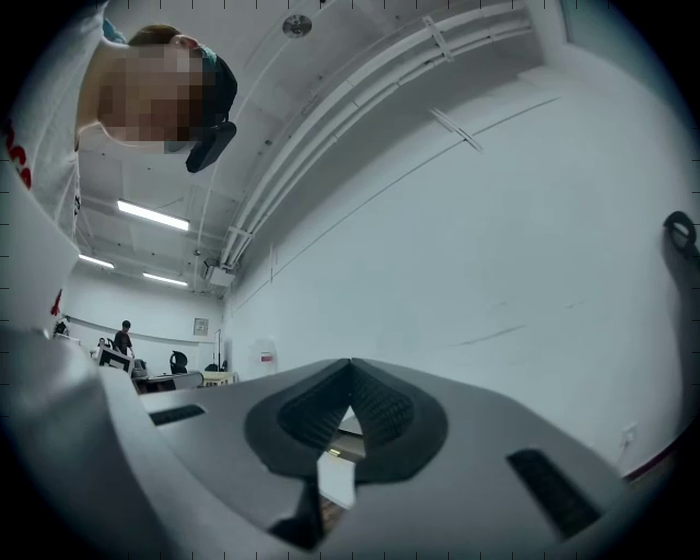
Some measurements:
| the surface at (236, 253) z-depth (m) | 2.17 |
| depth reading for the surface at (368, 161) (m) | 1.26 |
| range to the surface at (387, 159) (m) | 1.12 |
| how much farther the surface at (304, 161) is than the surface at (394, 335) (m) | 0.46 |
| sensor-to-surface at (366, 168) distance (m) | 1.24 |
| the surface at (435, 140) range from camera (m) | 0.87 |
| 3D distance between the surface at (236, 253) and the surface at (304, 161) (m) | 1.73 |
